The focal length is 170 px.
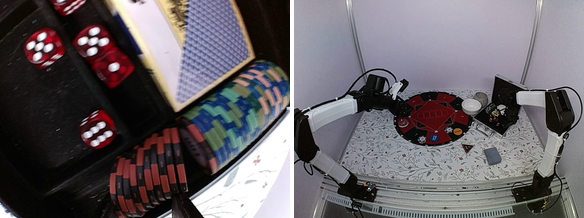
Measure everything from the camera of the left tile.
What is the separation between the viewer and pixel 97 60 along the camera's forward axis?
0.255 feet

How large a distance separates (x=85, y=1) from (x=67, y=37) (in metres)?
0.021

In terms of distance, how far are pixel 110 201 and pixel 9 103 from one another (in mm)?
81

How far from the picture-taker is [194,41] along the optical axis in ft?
0.259

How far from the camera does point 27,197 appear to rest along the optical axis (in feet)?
0.248

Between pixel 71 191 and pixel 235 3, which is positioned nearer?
pixel 235 3

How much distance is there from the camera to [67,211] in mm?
98

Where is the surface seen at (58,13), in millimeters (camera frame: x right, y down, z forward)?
(-44, -49, 70)

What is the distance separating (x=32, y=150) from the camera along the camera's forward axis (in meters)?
0.089

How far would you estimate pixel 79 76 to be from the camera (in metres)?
0.085

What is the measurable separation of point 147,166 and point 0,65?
10.0 cm

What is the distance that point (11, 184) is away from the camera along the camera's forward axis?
7.0 cm

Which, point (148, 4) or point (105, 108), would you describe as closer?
point (148, 4)

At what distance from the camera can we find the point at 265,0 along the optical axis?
7.1cm

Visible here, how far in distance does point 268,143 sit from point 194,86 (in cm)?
13.9

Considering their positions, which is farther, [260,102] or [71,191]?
[71,191]

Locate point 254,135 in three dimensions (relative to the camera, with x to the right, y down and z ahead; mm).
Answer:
(62, 15, 81)

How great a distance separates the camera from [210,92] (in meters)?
0.088

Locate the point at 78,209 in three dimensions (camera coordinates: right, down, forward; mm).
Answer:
(-49, 75, 104)

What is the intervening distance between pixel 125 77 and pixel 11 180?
9.0 cm

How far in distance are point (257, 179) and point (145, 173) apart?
0.170m
